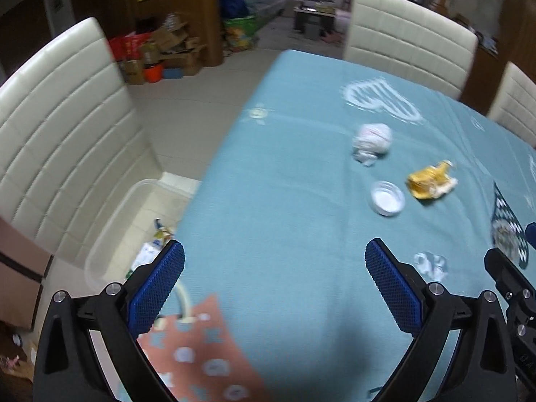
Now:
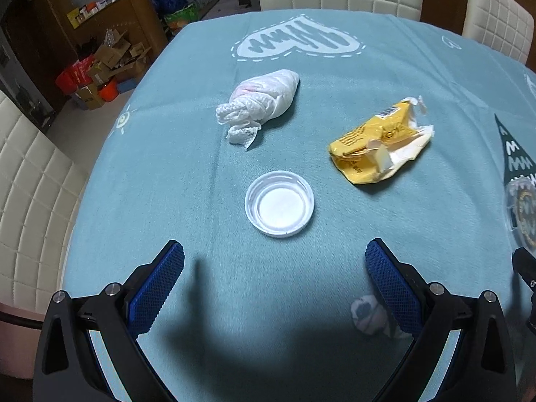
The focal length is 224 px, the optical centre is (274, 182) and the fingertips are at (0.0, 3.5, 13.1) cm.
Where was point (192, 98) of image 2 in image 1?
[317, 120]
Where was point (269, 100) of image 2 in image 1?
[384, 143]
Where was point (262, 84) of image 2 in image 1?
[379, 131]
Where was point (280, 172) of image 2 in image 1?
[387, 183]
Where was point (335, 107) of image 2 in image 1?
[407, 156]
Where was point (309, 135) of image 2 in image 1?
[395, 167]
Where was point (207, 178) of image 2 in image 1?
[341, 176]
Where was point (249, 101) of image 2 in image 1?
[375, 140]
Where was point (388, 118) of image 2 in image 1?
[436, 169]
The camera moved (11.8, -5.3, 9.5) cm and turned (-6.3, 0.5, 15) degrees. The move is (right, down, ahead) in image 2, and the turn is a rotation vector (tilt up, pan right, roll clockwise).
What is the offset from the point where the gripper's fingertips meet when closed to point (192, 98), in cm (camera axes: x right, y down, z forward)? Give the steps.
In image 1: (317, 120)
Lens distortion: too large to triangulate
Depth by eye ≈ 20.5 cm
Right of the camera ≈ -8.3 cm
Down from the camera ≈ -8.5 cm
From the fingertips = (right, down, depth) - fingertips = (-8.3, -8.5, 20.5) - (0.0, 3.5, 13.1) = (-8.3, -12.0, 7.4) cm
Is that point where the fingertips would close? no
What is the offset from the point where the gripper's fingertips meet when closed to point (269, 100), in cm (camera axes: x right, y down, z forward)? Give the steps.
In image 1: (384, 143)
Lens distortion: too large to triangulate
Depth by eye ≈ 15.3 cm
Right of the camera ≈ -0.3 cm
Down from the camera ≈ -5.9 cm
From the fingertips = (right, down, depth) - fingertips = (-0.3, -5.9, 15.3) - (0.0, 3.5, 13.1) = (-0.3, -9.4, 2.2) cm
Is that point where the fingertips would close? no
